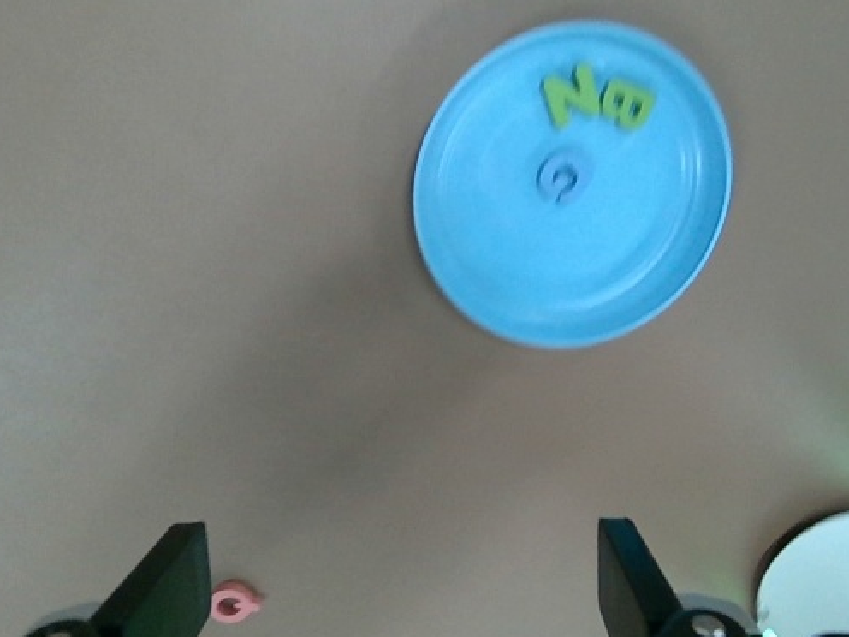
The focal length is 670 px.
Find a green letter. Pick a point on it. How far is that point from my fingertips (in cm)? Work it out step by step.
Where the fingertips would meet: pixel (403, 531), depth ≈ 16.4 cm
Green letter: pixel (564, 95), depth ≈ 39.1 cm
Ahead = object depth - fingertip depth = 39.1 - 16.4 = 22.7 cm
Right of the fingertips ≈ 8.0 cm
Down from the fingertips ≈ -17.5 cm
Total distance = √(ahead² + right² + down²) = √(22.7² + 8.0² + (-17.5)²) = 29.8 cm
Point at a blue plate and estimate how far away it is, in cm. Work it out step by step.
Pixel: (574, 177)
Edge pixels: (479, 324), (665, 45)
Size in pixels = √((665 - 479)² + (324 - 45)²) = 335 px
True size ≈ 19.7 cm
Distance = focal length × true size / size in pixels = 670 × 19.7 / 335 = 39.4 cm
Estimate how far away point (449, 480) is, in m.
0.493
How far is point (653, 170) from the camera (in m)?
0.417
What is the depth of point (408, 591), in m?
0.528
